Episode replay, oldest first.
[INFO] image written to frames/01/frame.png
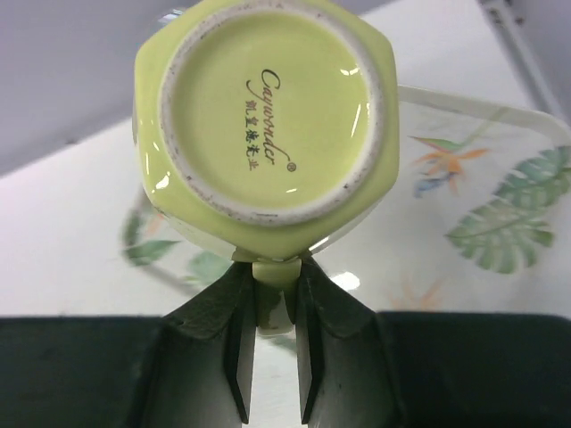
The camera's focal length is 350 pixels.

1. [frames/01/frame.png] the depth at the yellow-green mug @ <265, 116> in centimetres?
9.5 cm
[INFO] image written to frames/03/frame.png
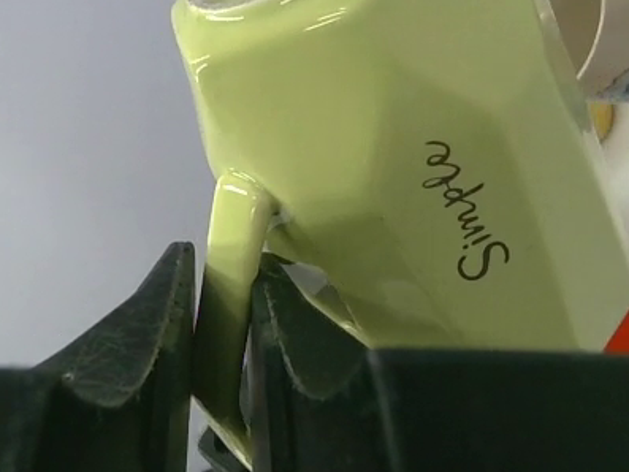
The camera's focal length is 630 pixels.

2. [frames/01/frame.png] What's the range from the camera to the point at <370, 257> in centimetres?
35.9 cm
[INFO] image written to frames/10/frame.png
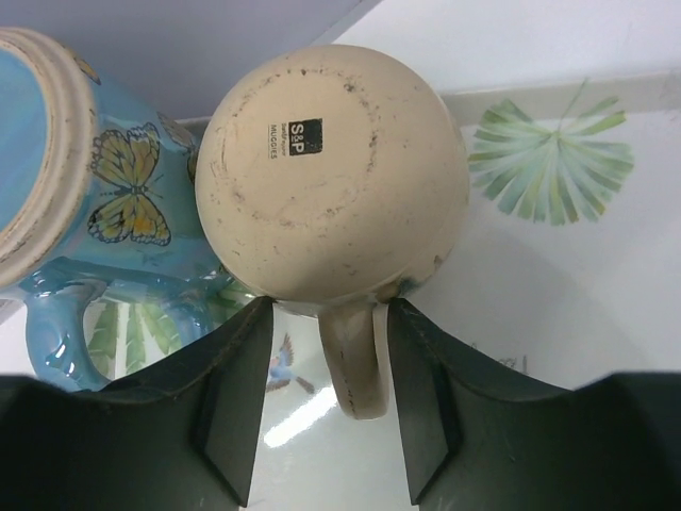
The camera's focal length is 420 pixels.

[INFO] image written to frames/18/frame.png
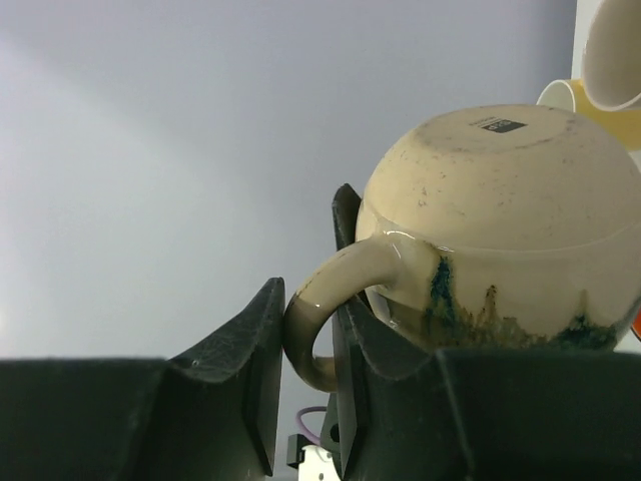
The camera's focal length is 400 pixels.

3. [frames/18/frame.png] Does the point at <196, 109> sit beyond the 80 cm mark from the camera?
no
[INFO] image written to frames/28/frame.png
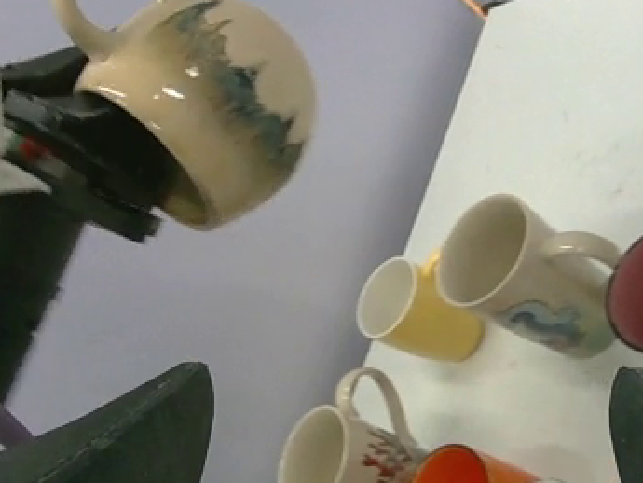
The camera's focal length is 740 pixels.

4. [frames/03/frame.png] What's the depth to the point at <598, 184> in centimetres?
13.4 cm
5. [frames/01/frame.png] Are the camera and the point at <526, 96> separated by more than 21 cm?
yes
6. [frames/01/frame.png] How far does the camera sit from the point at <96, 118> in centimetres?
52.6 cm
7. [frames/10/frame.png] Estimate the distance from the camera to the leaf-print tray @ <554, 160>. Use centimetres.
19.2 cm
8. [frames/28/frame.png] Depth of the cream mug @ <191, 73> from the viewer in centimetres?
32.1 cm
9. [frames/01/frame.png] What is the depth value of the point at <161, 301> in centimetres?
43.5 cm
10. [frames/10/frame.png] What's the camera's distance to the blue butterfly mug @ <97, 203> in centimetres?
11.8 cm
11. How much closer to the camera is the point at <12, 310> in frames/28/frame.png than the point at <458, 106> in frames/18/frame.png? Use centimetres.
26.6 cm
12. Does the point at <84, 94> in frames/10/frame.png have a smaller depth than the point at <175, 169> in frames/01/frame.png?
no
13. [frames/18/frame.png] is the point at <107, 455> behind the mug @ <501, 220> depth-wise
no
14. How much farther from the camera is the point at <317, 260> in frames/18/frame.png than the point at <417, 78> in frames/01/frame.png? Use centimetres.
23.2 cm
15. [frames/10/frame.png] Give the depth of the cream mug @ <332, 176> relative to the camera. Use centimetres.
11.4 cm
